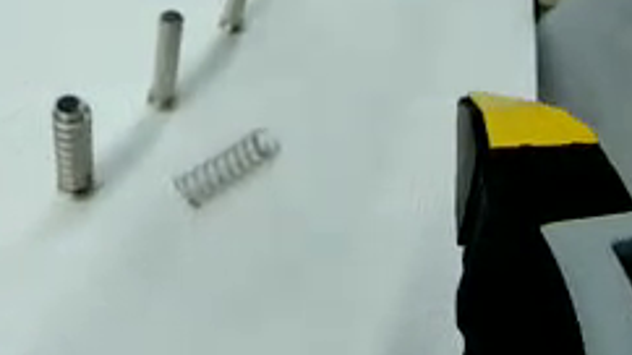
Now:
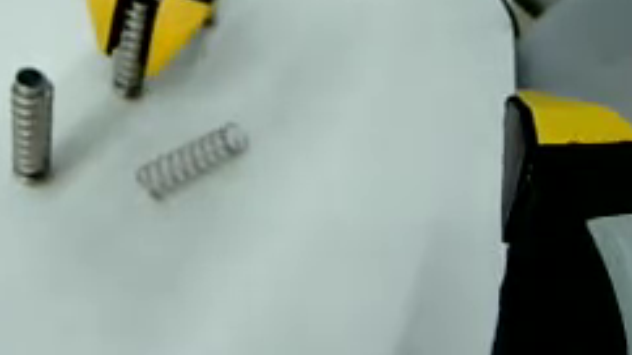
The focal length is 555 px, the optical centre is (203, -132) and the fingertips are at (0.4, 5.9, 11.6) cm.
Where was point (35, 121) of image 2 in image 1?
[76, 143]
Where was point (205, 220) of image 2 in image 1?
[239, 227]
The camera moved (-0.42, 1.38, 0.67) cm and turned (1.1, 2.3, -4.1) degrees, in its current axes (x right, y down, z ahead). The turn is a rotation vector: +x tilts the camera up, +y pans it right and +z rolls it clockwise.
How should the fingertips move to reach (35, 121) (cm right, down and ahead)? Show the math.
Same point in image 1: (76, 143)
Lens distortion: too large to triangulate
Estimated depth ≈ 17.9 cm
Right of the camera ≈ -6.1 cm
Down from the camera ≈ 9.1 cm
From the fingertips = (right, down, depth) − fingertips = (-6.1, 9.1, 17.9) − (0.4, 5.9, 11.6) = (-6.5, 3.2, 6.3) cm
Between the fingers? no
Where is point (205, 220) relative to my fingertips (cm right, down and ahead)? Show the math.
Same point in image 1: (239, 227)
Lens distortion: too large to triangulate
Estimated depth ≈ 19.6 cm
Right of the camera ≈ 0.1 cm
Down from the camera ≈ 14.6 cm
From the fingertips = (right, down, depth) − fingertips = (0.1, 14.6, 19.6) − (0.4, 5.9, 11.6) = (-0.3, 8.7, 8.0) cm
Between the fingers? no
